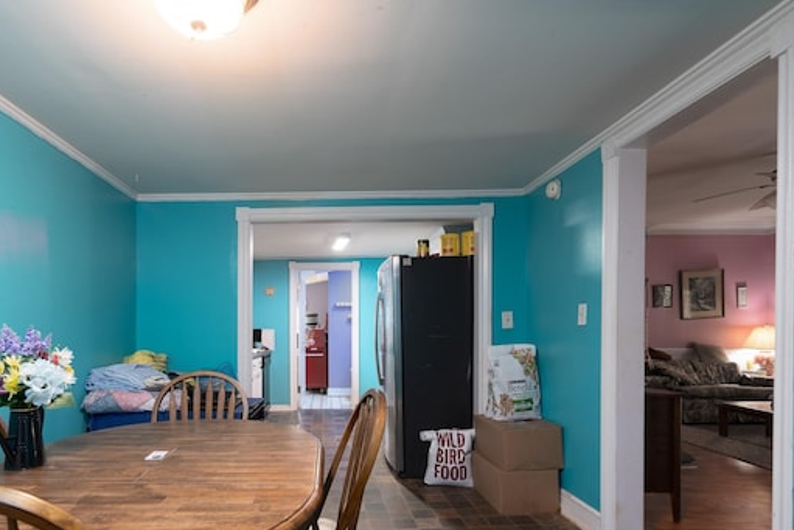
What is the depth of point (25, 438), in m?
1.414
